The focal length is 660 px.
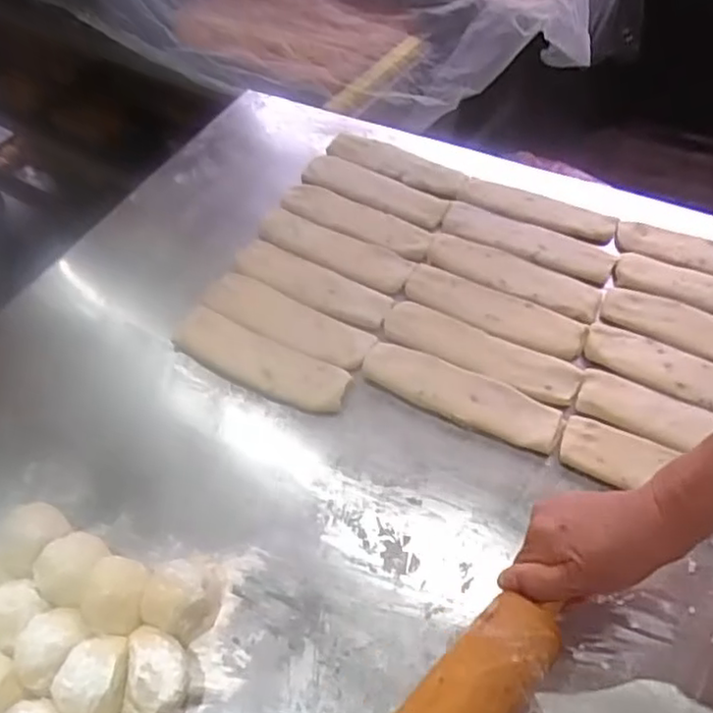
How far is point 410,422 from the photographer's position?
0.62 metres

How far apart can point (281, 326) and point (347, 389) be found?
0.11 m

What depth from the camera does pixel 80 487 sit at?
1.964ft

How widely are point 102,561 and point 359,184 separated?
0.52 m

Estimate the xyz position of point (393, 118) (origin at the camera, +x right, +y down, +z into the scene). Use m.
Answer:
(0.054, -0.350, 0.972)

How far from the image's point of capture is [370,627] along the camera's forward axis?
0.51 m

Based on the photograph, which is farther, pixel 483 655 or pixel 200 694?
pixel 200 694

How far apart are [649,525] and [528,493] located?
14.9 cm

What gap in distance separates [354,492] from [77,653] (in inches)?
9.46

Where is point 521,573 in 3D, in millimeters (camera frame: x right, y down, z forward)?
(110, 145, 442)

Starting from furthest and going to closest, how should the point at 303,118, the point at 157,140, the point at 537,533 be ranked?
1. the point at 157,140
2. the point at 303,118
3. the point at 537,533

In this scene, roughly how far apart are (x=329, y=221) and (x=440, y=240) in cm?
13.3

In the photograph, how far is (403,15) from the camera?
1.03 meters

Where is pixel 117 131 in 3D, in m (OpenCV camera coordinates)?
(-0.521, -0.491, 1.442)

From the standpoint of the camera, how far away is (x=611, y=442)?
0.58 metres

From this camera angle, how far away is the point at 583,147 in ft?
4.44

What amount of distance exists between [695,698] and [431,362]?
341mm

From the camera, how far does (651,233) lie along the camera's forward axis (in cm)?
73.4

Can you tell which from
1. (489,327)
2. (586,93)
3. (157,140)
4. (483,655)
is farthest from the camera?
(157,140)

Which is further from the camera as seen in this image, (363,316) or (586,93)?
(586,93)

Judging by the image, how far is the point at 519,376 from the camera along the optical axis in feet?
2.07

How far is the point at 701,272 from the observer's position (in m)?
0.70

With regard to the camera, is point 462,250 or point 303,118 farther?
point 303,118
